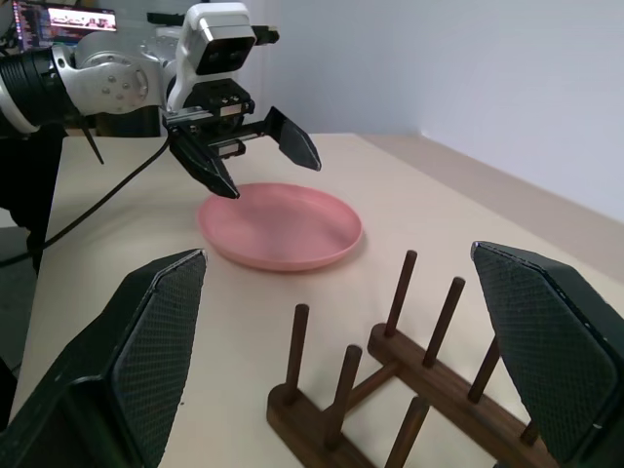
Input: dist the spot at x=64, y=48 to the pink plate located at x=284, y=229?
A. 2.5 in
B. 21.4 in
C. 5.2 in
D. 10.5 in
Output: D
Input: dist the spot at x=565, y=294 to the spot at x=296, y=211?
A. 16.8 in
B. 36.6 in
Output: A
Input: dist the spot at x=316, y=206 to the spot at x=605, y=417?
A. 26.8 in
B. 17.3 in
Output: B
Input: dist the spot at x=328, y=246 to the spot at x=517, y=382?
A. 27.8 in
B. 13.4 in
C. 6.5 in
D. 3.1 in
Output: B
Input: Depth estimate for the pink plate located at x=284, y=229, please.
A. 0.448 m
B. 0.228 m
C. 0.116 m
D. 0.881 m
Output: A
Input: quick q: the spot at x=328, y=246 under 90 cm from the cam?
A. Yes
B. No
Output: A
